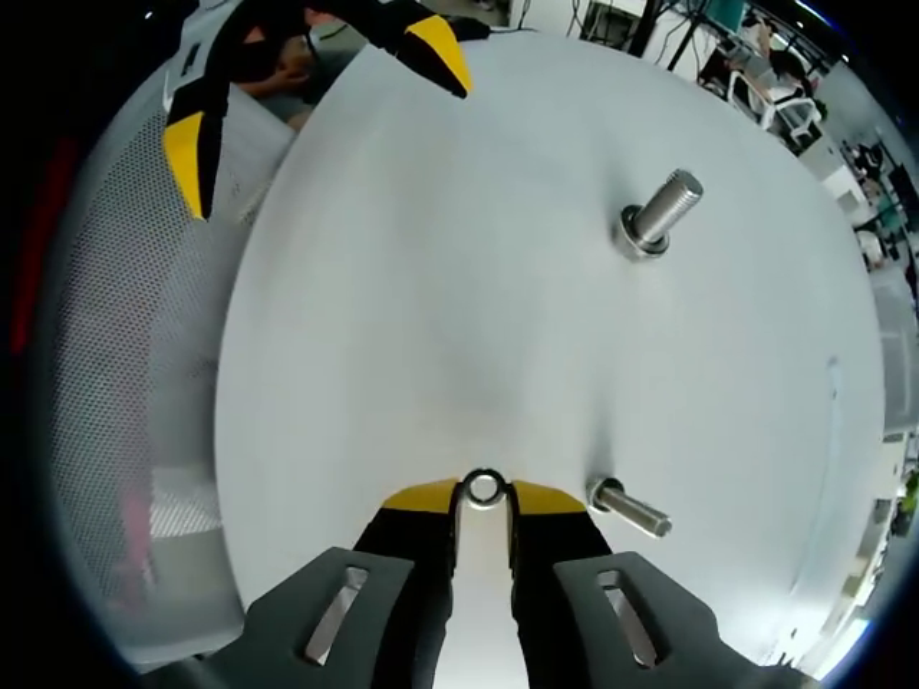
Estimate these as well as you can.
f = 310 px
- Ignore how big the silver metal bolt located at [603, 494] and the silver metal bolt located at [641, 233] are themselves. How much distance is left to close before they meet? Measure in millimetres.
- around 120mm
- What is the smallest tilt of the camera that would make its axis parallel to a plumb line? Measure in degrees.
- around 12°
